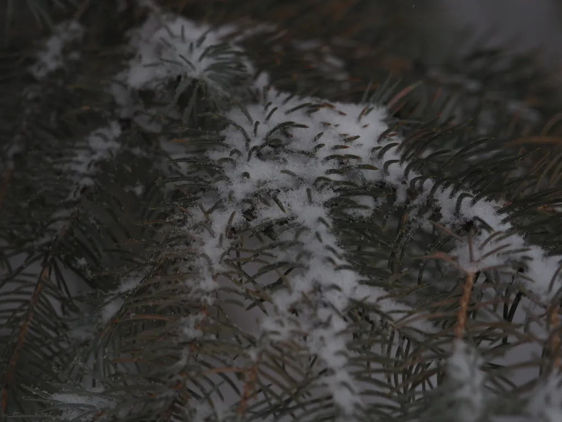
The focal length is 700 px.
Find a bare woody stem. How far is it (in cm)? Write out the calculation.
Location: (464, 305)
Opposite edges: (457, 338), (470, 272)
Size in pixels = sqrt((470 - 457)**2 + (338 - 272)**2) = 67 px
True size ~ 3.2 cm
Depth = focal length * true size / size in pixels = 700 * 3.2 / 67 = 33.4 cm
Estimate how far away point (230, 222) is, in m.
0.351
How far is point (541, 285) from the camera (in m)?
0.343
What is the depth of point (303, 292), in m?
0.323
